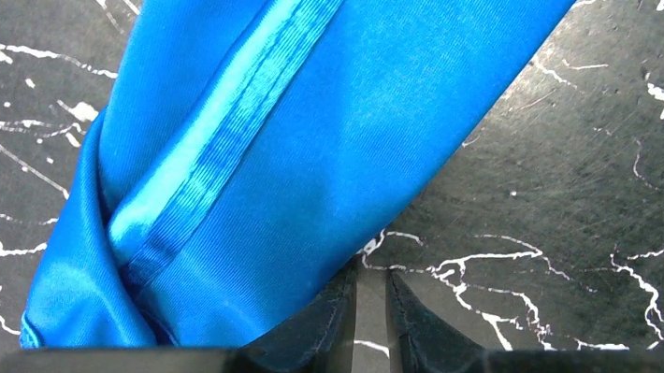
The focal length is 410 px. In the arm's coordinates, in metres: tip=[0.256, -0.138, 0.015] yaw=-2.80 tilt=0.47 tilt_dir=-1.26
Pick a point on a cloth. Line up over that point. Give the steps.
Cloth: at (295, 107)
Spot straight below the gripper: (368, 273)
Error right in the image ≈ -0.021 m
Error up in the image ≈ 0.061 m
Image right, in the arm's axes = (cos(yaw), sin(yaw)) = (cos(-2.80), sin(-2.80)) = (-0.942, -0.335)
Image up, in the arm's axes = (-sin(yaw), cos(yaw)) = (0.335, -0.942)
Move = error right × image right + error up × image up = -0.021 × (-0.942, -0.335) + 0.061 × (0.335, -0.942) = (0.040, -0.050) m
New position = tip + move = (0.256, -0.138) + (0.040, -0.050) = (0.296, -0.188) m
Length of the move = √(0.040² + (-0.050)²) = 0.064 m
Already lined up (within 0.02 m)? 0.064 ≥ 0.02, so no
